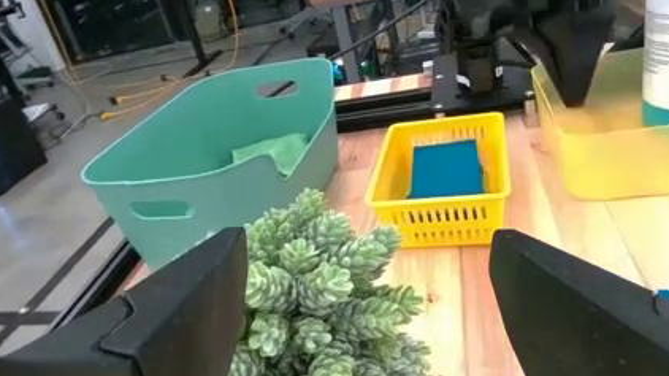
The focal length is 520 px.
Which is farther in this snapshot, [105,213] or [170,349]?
[105,213]

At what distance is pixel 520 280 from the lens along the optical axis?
9.4 cm

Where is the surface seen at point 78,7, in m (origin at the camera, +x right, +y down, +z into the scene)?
(-2.626, -1.851, 5.105)

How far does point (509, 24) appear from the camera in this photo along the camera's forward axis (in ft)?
1.436

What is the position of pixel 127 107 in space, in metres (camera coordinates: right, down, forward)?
(-1.733, -0.678, 4.232)

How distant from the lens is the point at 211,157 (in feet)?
2.112

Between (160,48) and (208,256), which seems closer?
(208,256)

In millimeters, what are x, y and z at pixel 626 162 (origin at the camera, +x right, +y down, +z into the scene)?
(235, -21, 413)

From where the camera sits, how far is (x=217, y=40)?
481.8 cm

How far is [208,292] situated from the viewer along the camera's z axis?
7.9cm

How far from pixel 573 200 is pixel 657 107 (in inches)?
5.47

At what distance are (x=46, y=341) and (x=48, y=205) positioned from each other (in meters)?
3.329

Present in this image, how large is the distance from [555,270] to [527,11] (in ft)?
1.271

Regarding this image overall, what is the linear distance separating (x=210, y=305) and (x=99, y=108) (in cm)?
477.5

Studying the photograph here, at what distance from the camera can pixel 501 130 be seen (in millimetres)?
471

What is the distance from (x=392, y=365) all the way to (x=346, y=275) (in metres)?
0.054

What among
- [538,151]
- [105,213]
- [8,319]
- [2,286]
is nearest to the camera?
[538,151]

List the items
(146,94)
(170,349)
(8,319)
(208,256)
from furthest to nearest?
(146,94) → (8,319) → (208,256) → (170,349)

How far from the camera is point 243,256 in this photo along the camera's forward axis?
10.2 centimetres

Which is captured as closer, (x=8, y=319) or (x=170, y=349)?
(x=170, y=349)

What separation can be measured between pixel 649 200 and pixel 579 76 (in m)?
0.121

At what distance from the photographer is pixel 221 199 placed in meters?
0.406

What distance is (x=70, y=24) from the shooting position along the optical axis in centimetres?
519.9
